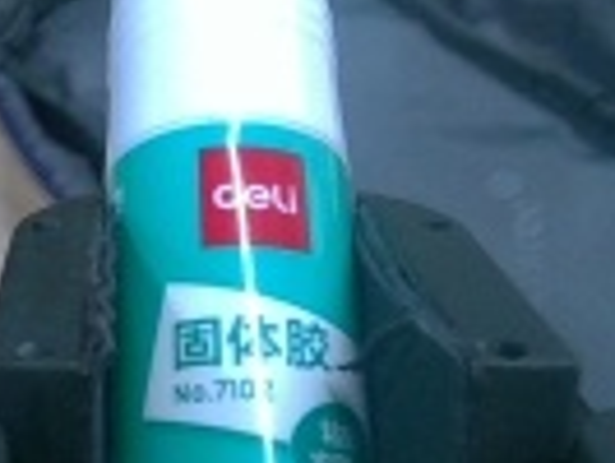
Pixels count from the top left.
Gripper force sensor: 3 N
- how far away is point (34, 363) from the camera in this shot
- It's 7.1 cm away.
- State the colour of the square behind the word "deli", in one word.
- Red
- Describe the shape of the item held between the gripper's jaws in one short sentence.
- It is a cylinder.
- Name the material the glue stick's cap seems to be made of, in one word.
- Plastic
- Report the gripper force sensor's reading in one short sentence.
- The gripper force sensor reads 3 N.
